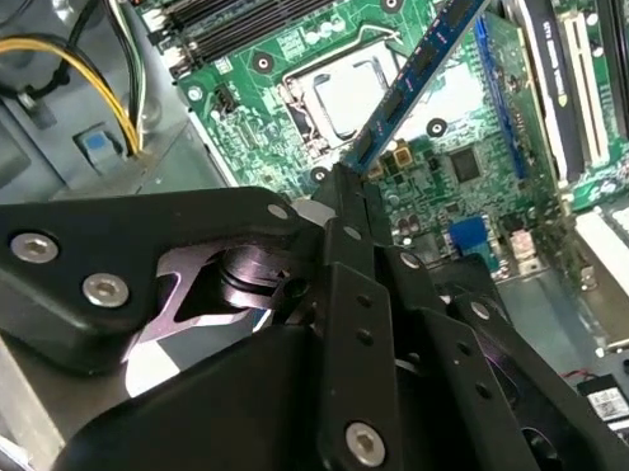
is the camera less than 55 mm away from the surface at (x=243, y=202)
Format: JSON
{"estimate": false}

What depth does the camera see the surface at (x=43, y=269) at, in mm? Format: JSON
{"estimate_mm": 70}

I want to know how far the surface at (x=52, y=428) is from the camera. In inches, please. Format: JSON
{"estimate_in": 2.5}

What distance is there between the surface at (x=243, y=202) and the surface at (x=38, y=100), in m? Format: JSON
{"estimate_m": 0.254}

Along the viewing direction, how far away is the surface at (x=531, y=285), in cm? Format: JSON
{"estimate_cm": 29.2}

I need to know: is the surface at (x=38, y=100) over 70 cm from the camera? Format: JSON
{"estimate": false}

